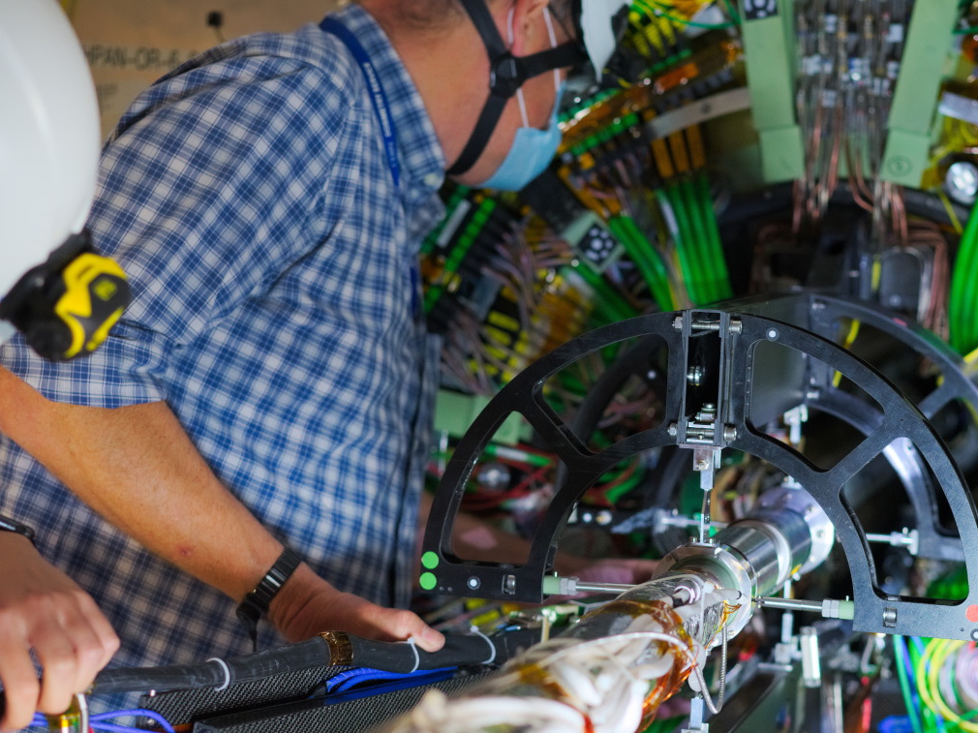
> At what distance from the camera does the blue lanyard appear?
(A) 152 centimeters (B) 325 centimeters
A
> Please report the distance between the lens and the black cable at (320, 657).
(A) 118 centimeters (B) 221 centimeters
A
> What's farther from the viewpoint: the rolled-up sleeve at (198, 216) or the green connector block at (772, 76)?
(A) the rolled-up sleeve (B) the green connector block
B
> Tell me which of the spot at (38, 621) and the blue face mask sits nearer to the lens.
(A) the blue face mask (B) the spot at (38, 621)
B
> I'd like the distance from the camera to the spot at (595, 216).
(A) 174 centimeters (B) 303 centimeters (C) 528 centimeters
A
